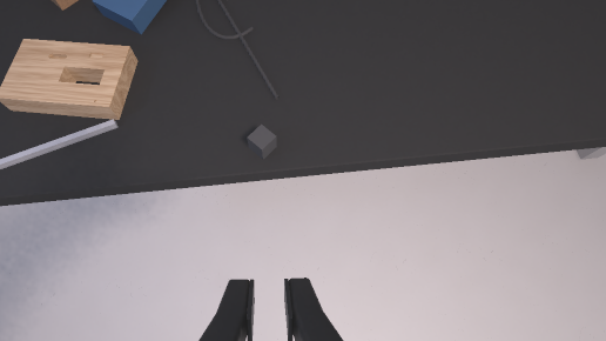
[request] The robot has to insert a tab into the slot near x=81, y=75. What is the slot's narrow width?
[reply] 1.1 inches
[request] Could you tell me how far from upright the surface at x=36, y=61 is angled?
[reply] 90 deg
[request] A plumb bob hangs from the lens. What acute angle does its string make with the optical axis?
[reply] 26 deg
